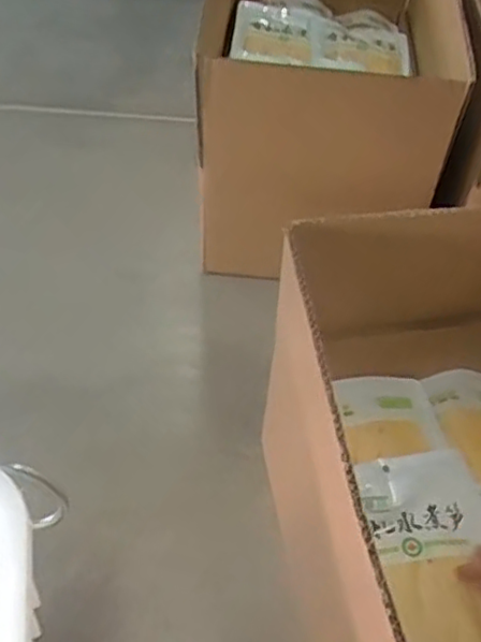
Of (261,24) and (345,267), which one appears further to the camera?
(261,24)

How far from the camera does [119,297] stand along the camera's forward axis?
102.6 centimetres

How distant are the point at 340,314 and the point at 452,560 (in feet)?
0.887

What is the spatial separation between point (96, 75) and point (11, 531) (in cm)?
111.2

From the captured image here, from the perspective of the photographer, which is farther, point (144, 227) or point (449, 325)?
point (144, 227)

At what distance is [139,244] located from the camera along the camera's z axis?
1059 millimetres

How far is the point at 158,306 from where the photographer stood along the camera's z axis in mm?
1020

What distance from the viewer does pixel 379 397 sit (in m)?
0.750

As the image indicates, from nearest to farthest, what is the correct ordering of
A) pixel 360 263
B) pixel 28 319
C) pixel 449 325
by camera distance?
pixel 360 263 < pixel 449 325 < pixel 28 319

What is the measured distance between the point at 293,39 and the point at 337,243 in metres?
0.597

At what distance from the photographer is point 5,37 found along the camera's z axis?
1535 millimetres

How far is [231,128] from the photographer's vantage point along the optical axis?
832 millimetres

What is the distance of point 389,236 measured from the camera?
2.104 feet

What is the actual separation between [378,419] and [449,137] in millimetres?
353

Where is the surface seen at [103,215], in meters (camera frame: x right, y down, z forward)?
(-0.212, -0.164, 1.096)

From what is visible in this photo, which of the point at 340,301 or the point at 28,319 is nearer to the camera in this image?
the point at 340,301

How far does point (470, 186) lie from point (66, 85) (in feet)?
2.767

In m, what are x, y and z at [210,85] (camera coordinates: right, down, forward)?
(-0.033, -0.268, 0.800)

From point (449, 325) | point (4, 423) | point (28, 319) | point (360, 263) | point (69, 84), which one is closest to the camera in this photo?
point (360, 263)

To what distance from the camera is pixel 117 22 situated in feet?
5.036

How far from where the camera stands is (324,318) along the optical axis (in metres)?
0.759

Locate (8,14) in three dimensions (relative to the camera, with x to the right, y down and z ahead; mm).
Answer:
(-522, -689, 1592)

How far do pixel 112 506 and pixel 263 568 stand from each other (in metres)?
0.193
